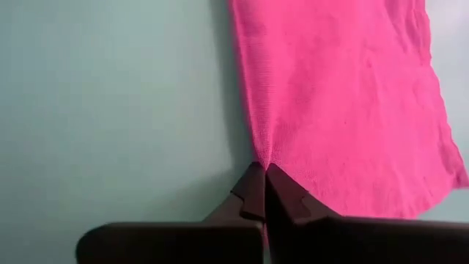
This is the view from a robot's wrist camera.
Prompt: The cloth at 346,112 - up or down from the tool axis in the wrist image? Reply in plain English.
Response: Up.

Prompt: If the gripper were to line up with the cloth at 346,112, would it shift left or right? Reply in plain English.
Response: For the cloth at 346,112, it's right.

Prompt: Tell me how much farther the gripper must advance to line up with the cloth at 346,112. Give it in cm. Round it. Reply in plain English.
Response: Close to 5cm.

